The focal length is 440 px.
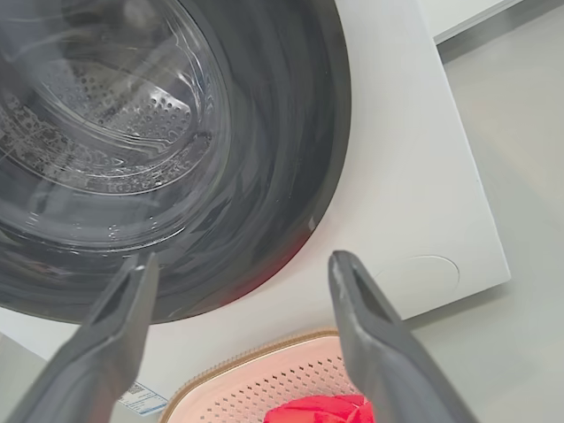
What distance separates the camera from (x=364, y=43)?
1.224ft

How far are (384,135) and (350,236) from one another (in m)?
0.117

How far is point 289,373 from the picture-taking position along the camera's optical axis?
500 millimetres

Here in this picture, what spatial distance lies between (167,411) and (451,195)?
0.411m

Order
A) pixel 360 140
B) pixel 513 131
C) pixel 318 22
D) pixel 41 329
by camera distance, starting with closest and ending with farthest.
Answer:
1. pixel 318 22
2. pixel 360 140
3. pixel 41 329
4. pixel 513 131

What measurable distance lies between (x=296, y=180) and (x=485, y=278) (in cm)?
29.7

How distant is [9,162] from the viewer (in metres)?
0.443

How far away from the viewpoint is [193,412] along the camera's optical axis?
0.518 meters

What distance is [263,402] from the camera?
1.725 feet

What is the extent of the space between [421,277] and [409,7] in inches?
11.77

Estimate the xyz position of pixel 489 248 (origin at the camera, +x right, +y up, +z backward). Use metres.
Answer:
(0.240, -0.043, -0.516)

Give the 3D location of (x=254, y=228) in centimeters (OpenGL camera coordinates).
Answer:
(-2.8, -1.8, -43.6)

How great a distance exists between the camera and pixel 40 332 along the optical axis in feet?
1.740

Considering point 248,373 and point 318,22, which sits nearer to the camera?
point 318,22

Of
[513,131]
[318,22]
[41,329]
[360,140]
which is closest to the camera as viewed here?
[318,22]

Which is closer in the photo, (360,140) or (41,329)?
(360,140)

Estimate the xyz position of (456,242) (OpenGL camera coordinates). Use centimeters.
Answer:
(19.8, -3.5, -50.5)

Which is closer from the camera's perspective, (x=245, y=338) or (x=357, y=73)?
(x=357, y=73)

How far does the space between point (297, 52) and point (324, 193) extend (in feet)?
0.427

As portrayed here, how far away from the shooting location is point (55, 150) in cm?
44.8

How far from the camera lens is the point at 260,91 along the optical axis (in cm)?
37.2

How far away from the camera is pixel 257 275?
0.461m

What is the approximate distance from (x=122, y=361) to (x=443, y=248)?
0.477 m
